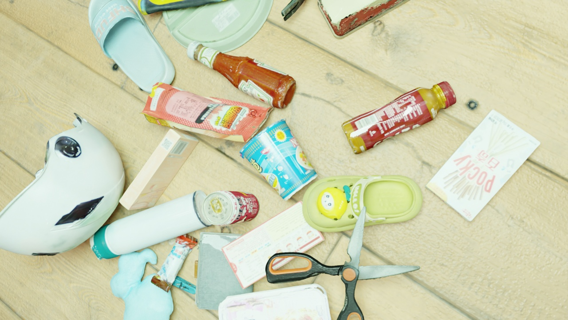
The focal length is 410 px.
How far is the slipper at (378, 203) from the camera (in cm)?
63.7
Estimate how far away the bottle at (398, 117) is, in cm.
64.8
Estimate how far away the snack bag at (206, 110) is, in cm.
70.7
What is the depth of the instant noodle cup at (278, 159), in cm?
67.6
